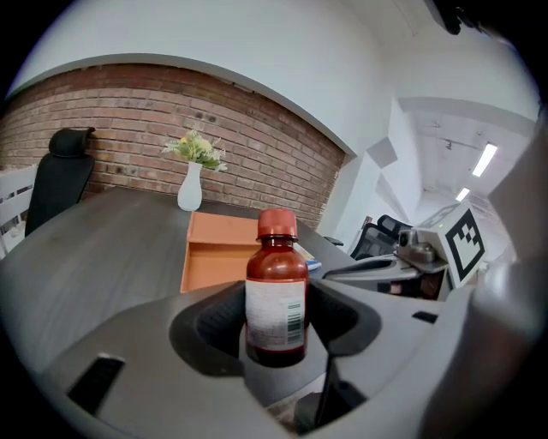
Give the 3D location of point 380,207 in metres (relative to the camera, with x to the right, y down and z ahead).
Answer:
(1.733, -0.227, 1.773)

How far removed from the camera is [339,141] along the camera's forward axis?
783 mm

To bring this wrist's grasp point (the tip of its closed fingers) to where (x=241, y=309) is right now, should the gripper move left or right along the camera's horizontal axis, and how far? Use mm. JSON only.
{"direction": "left", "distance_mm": 31}

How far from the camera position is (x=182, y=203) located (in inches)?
17.60

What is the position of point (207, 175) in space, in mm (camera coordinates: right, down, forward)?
(-355, -241, 618)

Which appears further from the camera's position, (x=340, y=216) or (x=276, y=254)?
(x=340, y=216)

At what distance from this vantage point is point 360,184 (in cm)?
95.2

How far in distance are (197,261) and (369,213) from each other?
208.7 cm

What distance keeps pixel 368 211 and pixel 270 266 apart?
6.615 feet

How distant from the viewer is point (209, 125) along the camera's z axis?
1.699 feet

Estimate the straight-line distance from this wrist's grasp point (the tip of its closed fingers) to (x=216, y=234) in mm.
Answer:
212

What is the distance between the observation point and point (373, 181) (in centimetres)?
103.5

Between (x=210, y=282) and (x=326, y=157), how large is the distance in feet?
3.522

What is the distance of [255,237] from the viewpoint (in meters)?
0.321

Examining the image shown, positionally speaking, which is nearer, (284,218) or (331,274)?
(284,218)

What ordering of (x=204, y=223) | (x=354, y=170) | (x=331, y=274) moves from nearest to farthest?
(x=331, y=274) < (x=204, y=223) < (x=354, y=170)

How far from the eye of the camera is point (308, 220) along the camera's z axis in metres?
1.103

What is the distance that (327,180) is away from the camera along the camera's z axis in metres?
1.019

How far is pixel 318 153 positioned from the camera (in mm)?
869

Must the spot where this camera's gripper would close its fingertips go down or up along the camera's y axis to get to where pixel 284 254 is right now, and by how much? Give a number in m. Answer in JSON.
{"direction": "up", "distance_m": 0.032}

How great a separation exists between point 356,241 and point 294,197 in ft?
3.052

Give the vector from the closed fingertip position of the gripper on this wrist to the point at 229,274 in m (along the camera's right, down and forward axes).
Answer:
(-0.104, 0.062, 0.147)

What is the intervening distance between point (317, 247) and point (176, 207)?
633mm

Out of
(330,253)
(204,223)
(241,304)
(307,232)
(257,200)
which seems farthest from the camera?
(257,200)

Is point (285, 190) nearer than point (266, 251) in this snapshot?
No

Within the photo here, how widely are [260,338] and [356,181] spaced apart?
114.4cm

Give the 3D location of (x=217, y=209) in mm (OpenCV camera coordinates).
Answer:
(-280, -55, 603)
